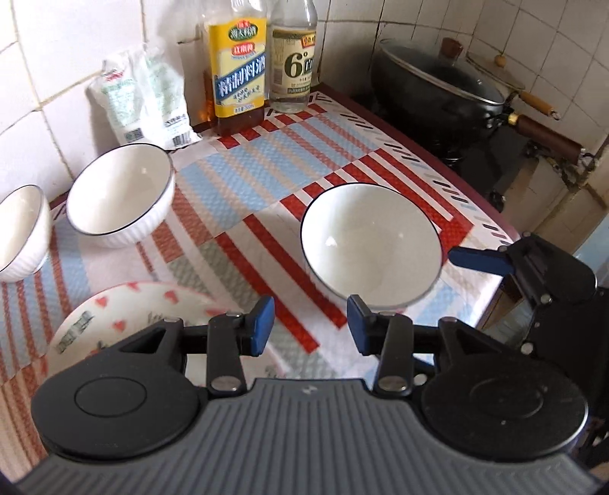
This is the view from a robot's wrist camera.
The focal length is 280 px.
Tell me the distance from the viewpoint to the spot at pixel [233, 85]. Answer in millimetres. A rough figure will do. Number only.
309
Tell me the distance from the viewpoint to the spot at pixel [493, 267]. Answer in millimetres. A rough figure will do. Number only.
183
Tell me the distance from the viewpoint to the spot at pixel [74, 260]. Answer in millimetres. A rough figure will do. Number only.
231
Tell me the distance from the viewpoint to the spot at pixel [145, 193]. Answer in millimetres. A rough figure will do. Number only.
263
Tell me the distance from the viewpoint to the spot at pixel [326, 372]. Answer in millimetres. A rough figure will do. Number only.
210
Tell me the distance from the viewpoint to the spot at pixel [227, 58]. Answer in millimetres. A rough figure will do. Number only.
274
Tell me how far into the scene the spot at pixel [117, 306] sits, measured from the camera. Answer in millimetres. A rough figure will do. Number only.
176
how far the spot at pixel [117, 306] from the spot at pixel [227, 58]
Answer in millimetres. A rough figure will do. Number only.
283
